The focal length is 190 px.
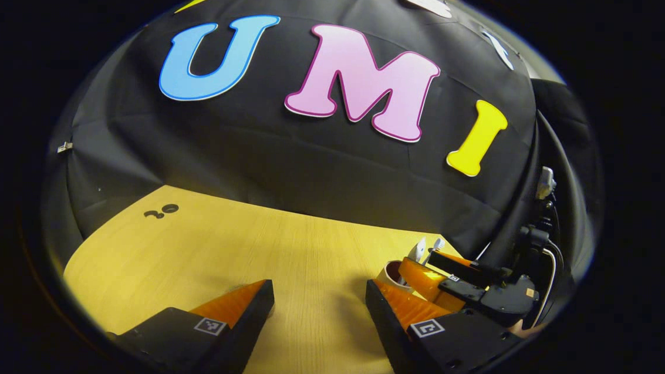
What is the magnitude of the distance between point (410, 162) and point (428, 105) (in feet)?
0.645

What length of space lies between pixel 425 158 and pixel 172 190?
0.812m

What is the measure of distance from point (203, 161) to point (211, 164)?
1.14 inches

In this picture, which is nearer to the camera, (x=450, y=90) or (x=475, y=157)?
(x=450, y=90)

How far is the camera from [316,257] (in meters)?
0.400

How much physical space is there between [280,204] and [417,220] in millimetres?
473

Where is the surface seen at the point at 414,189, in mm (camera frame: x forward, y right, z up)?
(546, 254, -7)

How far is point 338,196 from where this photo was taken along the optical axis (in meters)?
0.543

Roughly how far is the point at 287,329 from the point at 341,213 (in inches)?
16.47

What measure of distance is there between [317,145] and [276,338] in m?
0.459

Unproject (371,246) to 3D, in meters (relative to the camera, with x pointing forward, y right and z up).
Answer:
(0.498, 0.111, -0.190)

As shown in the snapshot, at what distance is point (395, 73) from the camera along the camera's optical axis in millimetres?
368

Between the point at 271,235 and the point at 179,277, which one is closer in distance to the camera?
the point at 179,277

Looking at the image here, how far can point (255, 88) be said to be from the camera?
1.175 ft

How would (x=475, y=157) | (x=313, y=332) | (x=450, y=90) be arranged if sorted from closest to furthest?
(x=313, y=332) → (x=450, y=90) → (x=475, y=157)

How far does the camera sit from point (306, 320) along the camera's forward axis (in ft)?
0.749

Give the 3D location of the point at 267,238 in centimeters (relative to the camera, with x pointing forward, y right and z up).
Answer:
(41.8, -15.5, -13.9)

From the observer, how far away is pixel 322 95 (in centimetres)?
38.5

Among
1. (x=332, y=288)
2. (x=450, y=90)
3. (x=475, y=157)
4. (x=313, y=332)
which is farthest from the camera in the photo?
(x=475, y=157)

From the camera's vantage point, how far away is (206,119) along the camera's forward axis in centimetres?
37.5

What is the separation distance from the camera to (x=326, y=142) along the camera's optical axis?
0.449 metres

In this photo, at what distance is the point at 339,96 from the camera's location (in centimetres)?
39.2
